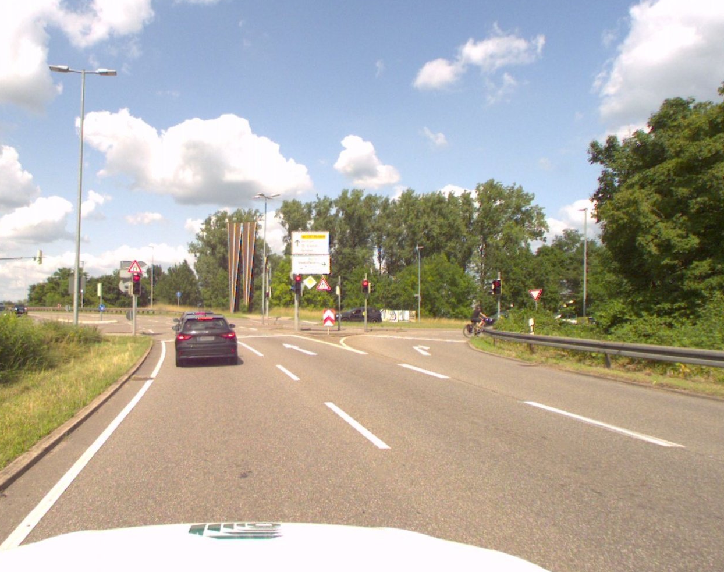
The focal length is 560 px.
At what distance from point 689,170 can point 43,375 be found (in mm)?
25546

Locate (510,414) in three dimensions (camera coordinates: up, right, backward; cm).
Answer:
(-183, 197, -877)

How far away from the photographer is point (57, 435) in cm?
594

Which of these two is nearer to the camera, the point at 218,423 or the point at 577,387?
the point at 218,423

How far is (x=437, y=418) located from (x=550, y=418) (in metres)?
1.53

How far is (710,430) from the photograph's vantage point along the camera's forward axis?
27.2 ft

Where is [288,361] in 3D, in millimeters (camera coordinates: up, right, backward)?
(-2125, -2192, -15826)

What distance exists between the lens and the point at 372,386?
11316mm

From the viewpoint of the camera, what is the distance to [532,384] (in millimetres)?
12475

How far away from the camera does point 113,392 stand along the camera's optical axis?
9517mm

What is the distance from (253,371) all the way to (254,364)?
1.30 meters

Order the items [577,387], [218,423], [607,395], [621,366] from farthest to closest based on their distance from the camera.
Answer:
[621,366] > [577,387] > [607,395] > [218,423]

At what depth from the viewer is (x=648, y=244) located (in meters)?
25.6

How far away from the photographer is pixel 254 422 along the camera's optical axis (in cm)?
745

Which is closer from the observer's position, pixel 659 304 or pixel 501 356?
pixel 501 356

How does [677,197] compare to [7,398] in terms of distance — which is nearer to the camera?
[7,398]

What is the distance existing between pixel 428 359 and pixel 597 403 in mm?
7525

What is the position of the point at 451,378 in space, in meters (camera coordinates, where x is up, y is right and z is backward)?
(-1.98, 1.73, -12.82)

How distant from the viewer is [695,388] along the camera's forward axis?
1226 cm

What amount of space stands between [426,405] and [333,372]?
14.6ft

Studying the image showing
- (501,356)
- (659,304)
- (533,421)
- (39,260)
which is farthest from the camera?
(39,260)

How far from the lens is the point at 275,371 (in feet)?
44.1

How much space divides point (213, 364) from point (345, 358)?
414 cm
